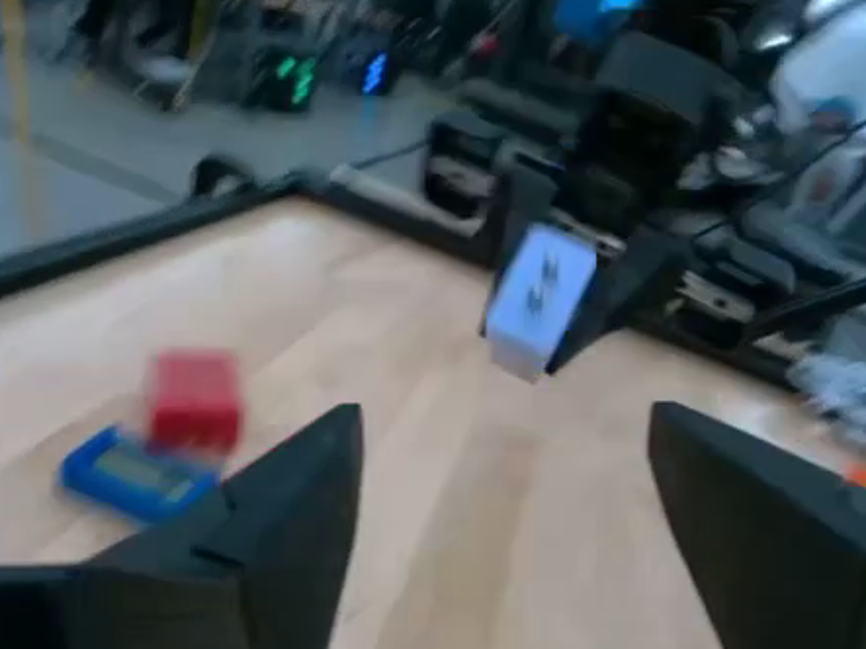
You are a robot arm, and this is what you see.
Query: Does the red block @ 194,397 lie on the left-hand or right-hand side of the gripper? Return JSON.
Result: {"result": "left"}
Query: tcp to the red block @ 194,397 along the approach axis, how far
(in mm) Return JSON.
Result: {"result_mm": 199}
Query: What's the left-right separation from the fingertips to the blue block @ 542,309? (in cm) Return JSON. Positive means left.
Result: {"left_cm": -2}
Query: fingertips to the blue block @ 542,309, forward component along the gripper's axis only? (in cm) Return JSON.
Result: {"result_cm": 10}
